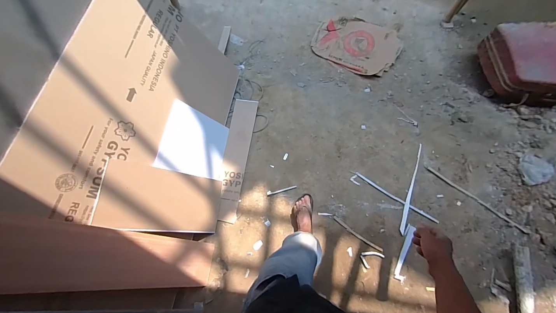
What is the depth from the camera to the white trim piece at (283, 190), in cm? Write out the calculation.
Edge pixels: (266, 194), (296, 187)
Real span across the view ≈ 18.9 cm
Apparent span = √((296 − 266)² + (194 − 187)²) = 31 px
Focal length ≈ 250 px
Distance from the camera = focal length × real span / apparent span = 250 × 18.9 / 31 = 152.4 cm
